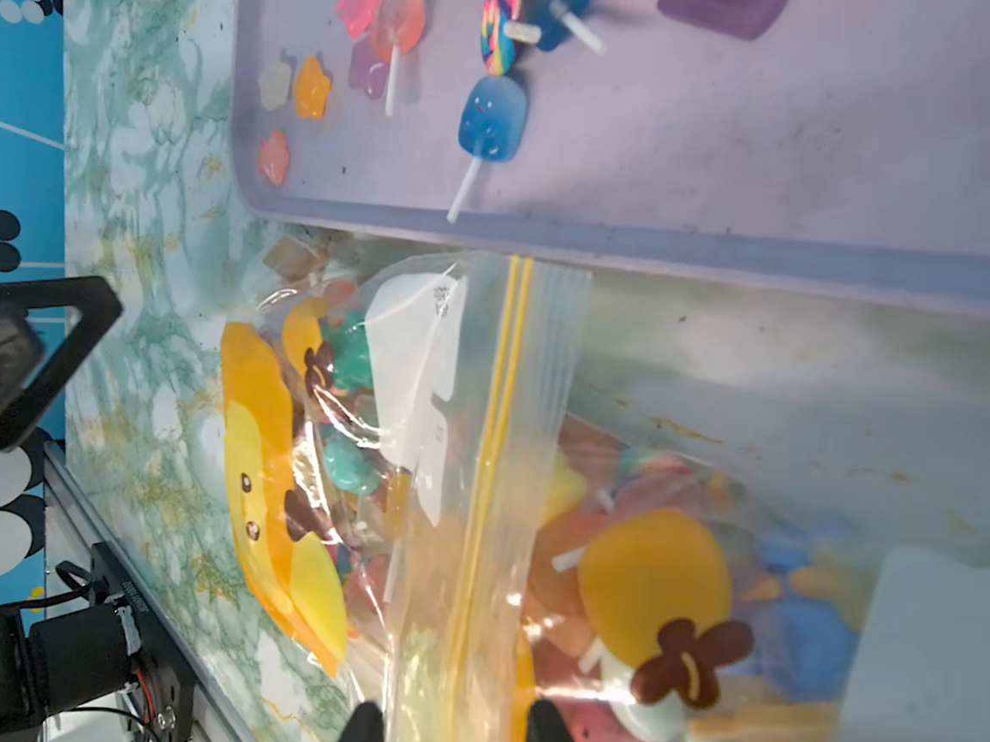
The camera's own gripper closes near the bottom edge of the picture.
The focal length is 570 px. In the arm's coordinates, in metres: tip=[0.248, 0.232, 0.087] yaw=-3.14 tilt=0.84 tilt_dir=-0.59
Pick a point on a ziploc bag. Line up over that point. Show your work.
Ziploc bag: pixel (374, 380)
Where the gripper would land: (549, 663)
Error right in the picture ≈ -0.063 m
Error up in the picture ≈ 0.055 m
Picture right, in the arm's axes = (cos(yaw), sin(yaw)) = (cos(-3.14), sin(-3.14)) = (-1.000, -0.002)
Picture up, in the arm's axes = (-sin(yaw), cos(yaw)) = (0.002, -1.000)
Move = error right × picture right + error up × picture up = -0.063 × (-1.000, -0.002) + 0.055 × (0.002, -1.000) = (0.063, -0.055) m
Goal = tip + move = (0.248, 0.232) + (0.063, -0.055) = (0.311, 0.177) m
Length of the move = √(0.063² + (-0.055)²) = 0.084 m
Already lined up (within 0.02 m)? 0.084 ≥ 0.02, so no
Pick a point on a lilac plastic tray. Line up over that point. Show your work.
Lilac plastic tray: pixel (963, 137)
Where the gripper would land: (549, 663)
Error right in the picture ≈ 0.061 m
Error up in the picture ≈ 0.097 m
Picture right, in the arm's axes = (cos(yaw), sin(yaw)) = (cos(-3.14), sin(-3.14)) = (-1.000, -0.002)
Picture up, in the arm's axes = (-sin(yaw), cos(yaw)) = (0.002, -1.000)
Move = error right × picture right + error up × picture up = 0.061 × (-1.000, -0.002) + 0.097 × (0.002, -1.000) = (-0.061, -0.097) m
Goal = tip + move = (0.248, 0.232) + (-0.061, -0.097) = (0.187, 0.135) m
Length of the move = √((-0.061)² + (-0.097)²) = 0.115 m
Already lined up (within 0.02 m)? 0.115 ≥ 0.02, so no
